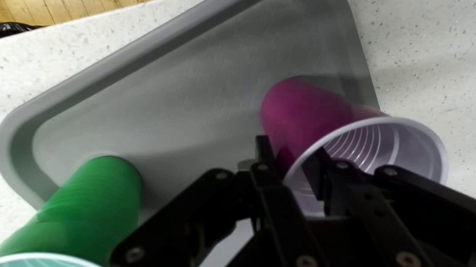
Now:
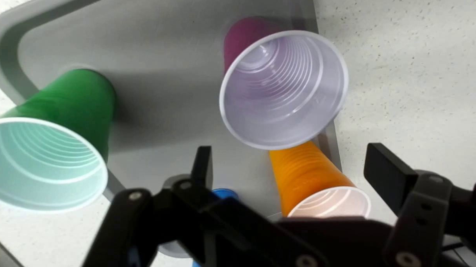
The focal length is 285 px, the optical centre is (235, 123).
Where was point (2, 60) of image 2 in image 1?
[15, 160]
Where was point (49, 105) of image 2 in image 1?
[61, 222]
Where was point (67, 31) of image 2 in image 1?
[85, 118]
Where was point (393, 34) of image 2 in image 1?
[460, 71]
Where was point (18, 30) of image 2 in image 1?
[31, 126]
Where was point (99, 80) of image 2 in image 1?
[122, 168]
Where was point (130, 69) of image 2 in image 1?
[156, 149]
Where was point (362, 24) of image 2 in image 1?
[421, 65]
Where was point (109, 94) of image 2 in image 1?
[134, 182]
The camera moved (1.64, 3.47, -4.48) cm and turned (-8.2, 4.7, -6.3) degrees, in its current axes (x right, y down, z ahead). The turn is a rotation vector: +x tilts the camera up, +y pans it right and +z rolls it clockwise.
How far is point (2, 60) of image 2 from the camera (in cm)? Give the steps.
Match in image 1: (15, 160)
Lens distortion: small
With the camera's turn undone = (15, 160) rotated by (8.2, -4.7, 6.3) degrees = (-25, 93)
Disparity in y = 93 − 60 = 33 px
Pixels from centre = 93 − 123 = -30 px
Depth = (focal length × move down − pixels from centre × move ahead) ÷ disparity = (285 × 3.47 − (-30) × (-4.48)) ÷ 33 = (988.95 − 134.4) ÷ 33 = 854.55 ÷ 33 = 25.9 cm
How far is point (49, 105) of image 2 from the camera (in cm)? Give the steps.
Match in image 1: (61, 222)
Lens distortion: small
With the camera's turn undone = (61, 222) rotated by (8.2, -4.7, 6.3) degrees = (26, 161)
Disparity in y = 161 − 105 = 56 px
Pixels from centre = 161 − 123 = 38 px
Depth = (focal length × move down − pixels from centre × move ahead) ÷ disparity = (285 × 3.47 − 38 × (-4.48)) ÷ 56 = (988.95 − (-170.24)) ÷ 56 = 1159.19 ÷ 56 = 20.7 cm
